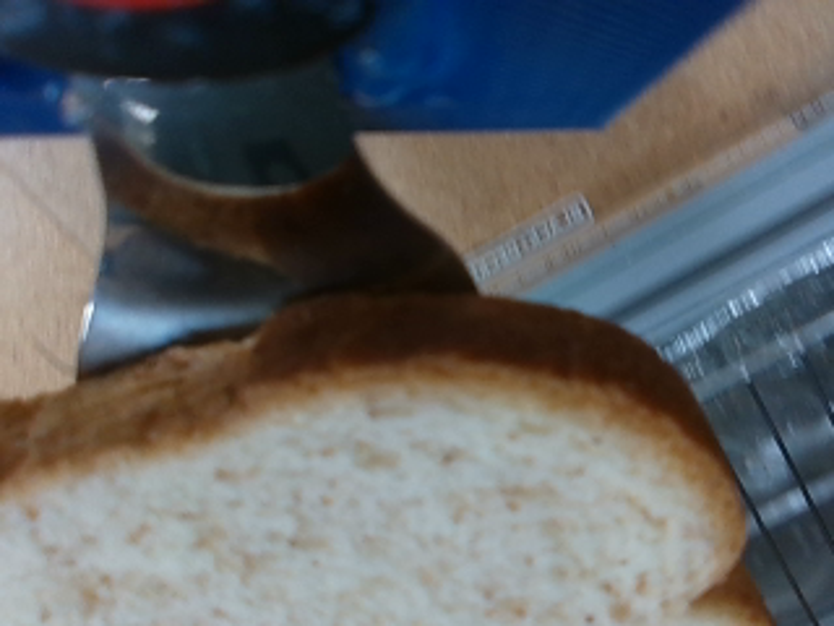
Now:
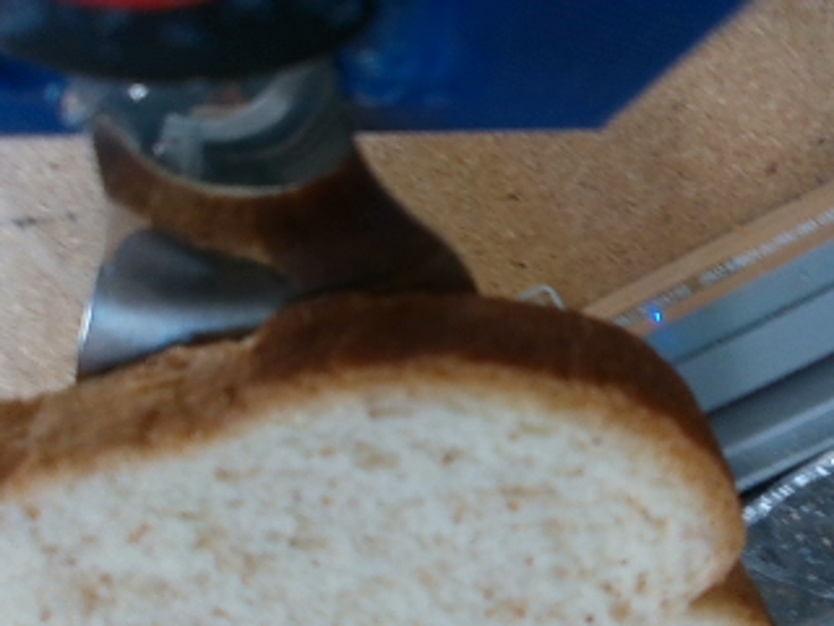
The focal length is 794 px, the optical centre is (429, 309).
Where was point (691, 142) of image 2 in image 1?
[672, 103]
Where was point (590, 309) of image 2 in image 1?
[604, 219]
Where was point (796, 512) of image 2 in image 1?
[730, 330]
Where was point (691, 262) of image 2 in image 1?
[672, 185]
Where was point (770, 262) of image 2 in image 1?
[715, 181]
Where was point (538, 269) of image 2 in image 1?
[568, 193]
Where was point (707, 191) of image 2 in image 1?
[682, 137]
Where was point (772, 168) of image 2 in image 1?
[726, 120]
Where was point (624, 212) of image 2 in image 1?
[626, 152]
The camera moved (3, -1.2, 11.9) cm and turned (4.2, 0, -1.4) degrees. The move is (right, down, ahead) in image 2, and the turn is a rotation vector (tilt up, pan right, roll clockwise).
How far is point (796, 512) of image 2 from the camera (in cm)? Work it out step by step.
Same point in image 1: (730, 330)
Lens distortion: small
Corrected for the turn = (730, 330) rotated by (-4.2, 0, 1.4) degrees = (730, 396)
Disparity in y = 396 - 512 = -116 px
Pixels from centre = 396 - 309 = 87 px
Depth = (focal length * move down - pixels from centre * move ahead) / disparity = (794 * (-1.2) - 87 * 11.9) / (-116) = (-952.8 - 1035.3) / (-116) = -1988.1 / (-116) = 17.1 cm
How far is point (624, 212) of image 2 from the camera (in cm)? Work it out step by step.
Same point in image 1: (626, 152)
Lens distortion: small
Corrected for the turn = (626, 152) rotated by (-4.2, 0, 1.4) degrees = (627, 216)
Disparity in y = 216 - 212 = 4 px, too small to triangulate
Estimated depth ≈ 23.7 cm
